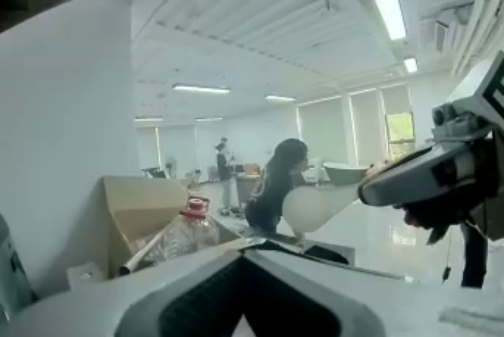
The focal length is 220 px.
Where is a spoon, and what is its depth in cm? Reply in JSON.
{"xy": [318, 205], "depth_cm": 20.8}
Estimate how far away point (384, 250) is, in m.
2.246
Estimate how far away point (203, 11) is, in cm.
205.7
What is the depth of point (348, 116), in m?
4.241
